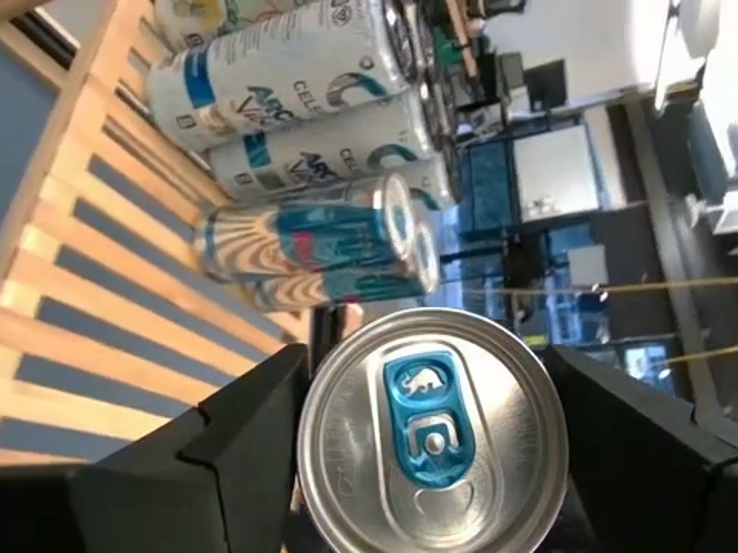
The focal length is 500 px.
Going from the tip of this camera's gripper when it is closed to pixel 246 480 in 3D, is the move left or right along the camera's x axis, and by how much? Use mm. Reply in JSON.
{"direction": "left", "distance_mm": 31}

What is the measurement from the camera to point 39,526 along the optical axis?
0.037 meters

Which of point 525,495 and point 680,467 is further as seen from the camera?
point 525,495

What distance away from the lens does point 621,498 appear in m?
0.078

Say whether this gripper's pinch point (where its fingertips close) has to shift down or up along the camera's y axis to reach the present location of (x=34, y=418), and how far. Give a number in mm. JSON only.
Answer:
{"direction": "down", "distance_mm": 43}

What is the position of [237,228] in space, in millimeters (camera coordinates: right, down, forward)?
(-78, -29, 299)

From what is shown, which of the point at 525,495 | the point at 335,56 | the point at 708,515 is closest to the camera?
the point at 708,515

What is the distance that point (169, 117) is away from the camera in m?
0.285

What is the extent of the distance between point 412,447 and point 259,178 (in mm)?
266

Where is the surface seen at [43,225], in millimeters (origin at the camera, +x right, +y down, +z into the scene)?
(-155, -25, 240)

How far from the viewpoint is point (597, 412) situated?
0.085 meters

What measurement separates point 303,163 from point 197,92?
2.88 inches

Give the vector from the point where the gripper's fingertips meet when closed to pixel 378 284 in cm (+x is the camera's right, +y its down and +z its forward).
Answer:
(-0.7, -1.5, 21.0)

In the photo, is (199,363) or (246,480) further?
(199,363)

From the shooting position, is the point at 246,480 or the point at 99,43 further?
the point at 99,43

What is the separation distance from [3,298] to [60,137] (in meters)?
0.088

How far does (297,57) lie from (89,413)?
20.6cm

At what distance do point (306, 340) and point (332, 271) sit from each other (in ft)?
0.507

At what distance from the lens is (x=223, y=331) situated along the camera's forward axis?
34.3 centimetres

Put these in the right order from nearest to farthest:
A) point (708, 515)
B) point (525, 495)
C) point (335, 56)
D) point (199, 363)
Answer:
point (708, 515) < point (525, 495) < point (335, 56) < point (199, 363)

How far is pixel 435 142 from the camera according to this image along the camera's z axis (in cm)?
32.6

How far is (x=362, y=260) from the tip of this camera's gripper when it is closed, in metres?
0.185

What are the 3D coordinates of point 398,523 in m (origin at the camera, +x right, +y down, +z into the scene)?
(0.005, 0.045, 0.089)

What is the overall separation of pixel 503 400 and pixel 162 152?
27.3 cm

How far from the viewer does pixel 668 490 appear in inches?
2.65

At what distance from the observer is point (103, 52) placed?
11.14 inches

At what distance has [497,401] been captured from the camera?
95 millimetres
